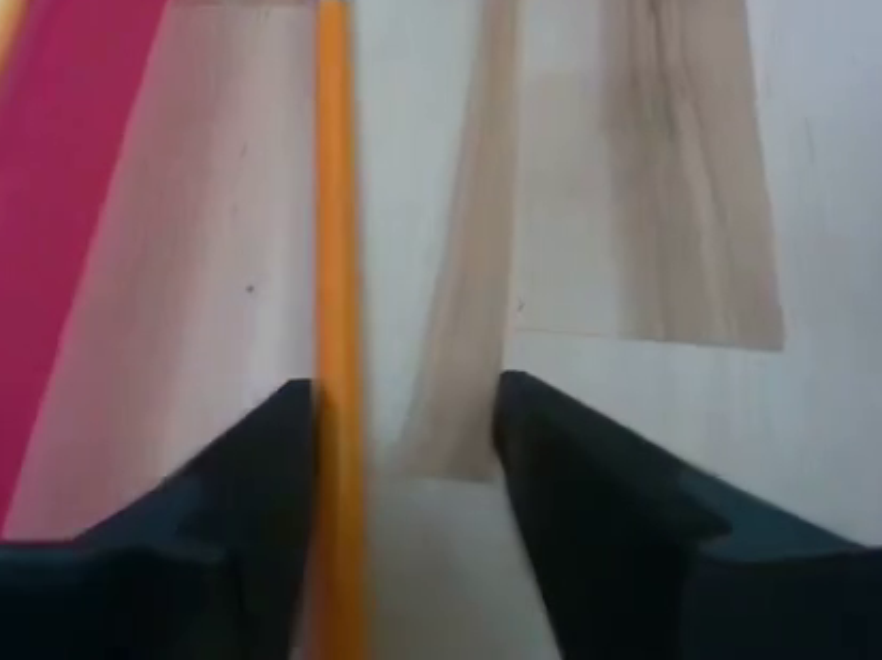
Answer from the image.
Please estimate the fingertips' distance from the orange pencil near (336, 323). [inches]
0.7 in
